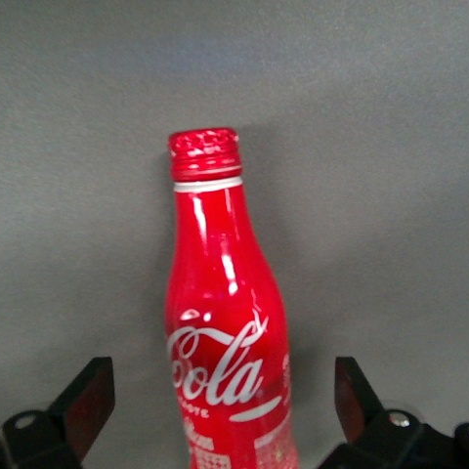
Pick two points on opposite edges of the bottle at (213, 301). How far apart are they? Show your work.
Physical size ≈ 4.5 cm
Edges: (165, 305), (281, 296)
Apparent size = √((281 − 165)² + (305 − 296)²) = 116 px
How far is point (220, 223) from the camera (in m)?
0.14
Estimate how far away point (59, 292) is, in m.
0.17
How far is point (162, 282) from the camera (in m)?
0.18
